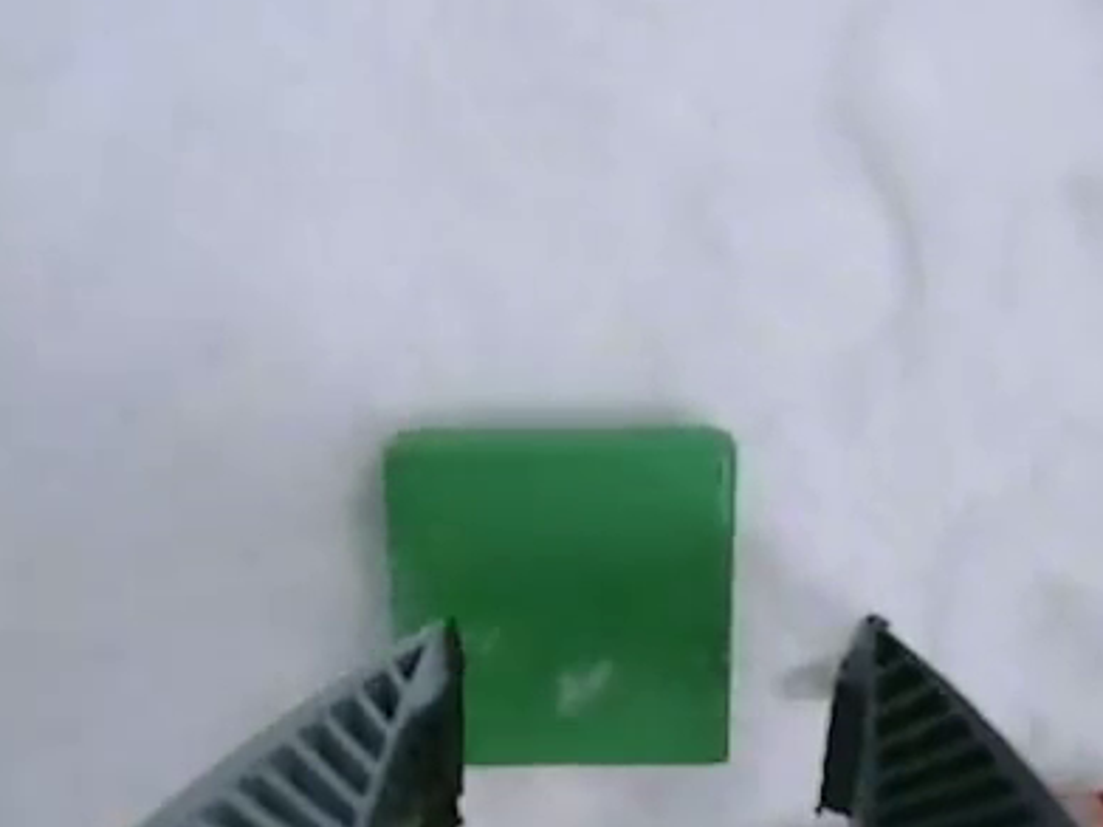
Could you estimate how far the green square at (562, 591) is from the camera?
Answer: approx. 0.135 m
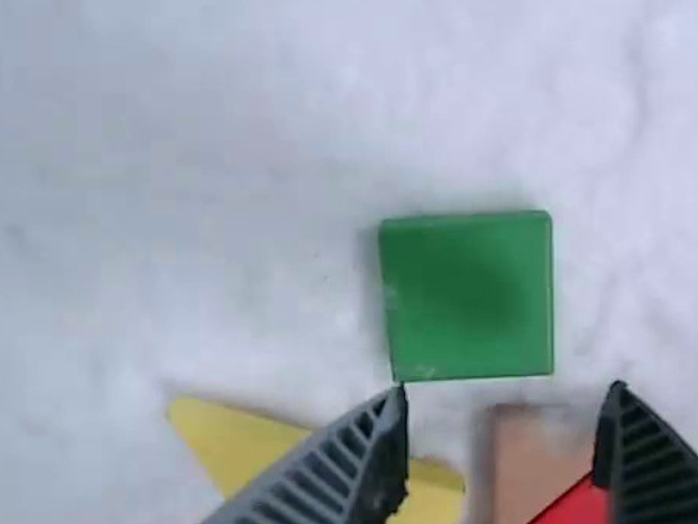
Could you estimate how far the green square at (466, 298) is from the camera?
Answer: approx. 0.148 m
